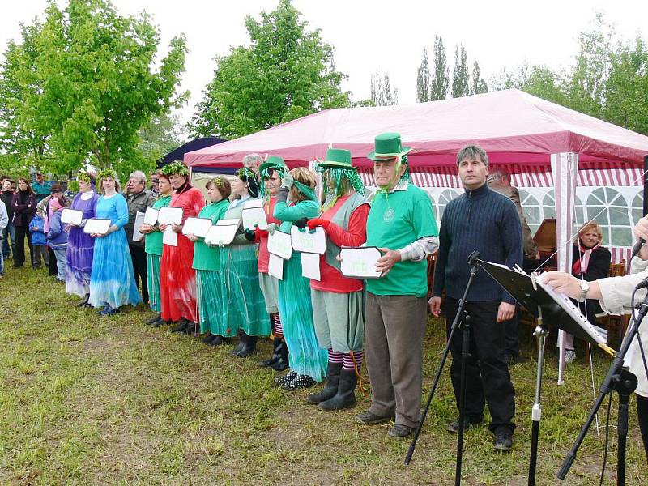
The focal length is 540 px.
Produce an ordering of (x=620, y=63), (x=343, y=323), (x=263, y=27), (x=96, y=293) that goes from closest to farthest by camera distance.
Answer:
(x=343, y=323) → (x=96, y=293) → (x=263, y=27) → (x=620, y=63)

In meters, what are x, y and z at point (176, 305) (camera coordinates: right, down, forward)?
(-1.68, 0.72, 6.11)

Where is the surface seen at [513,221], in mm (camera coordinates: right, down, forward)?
(1113, -126, 3150)

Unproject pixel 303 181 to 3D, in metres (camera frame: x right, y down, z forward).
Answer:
(-0.16, -0.46, 4.07)

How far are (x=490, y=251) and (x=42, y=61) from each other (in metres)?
9.59

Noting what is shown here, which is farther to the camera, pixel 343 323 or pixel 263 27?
pixel 263 27

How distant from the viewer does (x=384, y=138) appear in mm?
3293

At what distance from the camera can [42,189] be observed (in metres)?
12.7

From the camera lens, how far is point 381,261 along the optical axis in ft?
10.5

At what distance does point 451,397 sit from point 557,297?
2.49 m

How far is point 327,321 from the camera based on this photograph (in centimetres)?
396

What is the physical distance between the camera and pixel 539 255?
591cm

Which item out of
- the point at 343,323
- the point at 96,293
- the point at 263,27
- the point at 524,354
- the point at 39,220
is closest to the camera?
the point at 343,323

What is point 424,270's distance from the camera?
3391 millimetres

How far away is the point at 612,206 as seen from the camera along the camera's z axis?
286 inches

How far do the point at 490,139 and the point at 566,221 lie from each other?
3.17ft

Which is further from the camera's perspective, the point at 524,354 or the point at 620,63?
the point at 620,63

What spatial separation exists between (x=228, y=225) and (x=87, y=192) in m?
3.04

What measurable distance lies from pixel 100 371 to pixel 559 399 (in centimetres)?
391

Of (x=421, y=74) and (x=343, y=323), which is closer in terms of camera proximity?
(x=343, y=323)

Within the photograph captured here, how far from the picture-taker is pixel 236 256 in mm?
5117

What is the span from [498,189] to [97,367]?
4190mm

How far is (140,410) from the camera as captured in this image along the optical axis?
13.1 feet
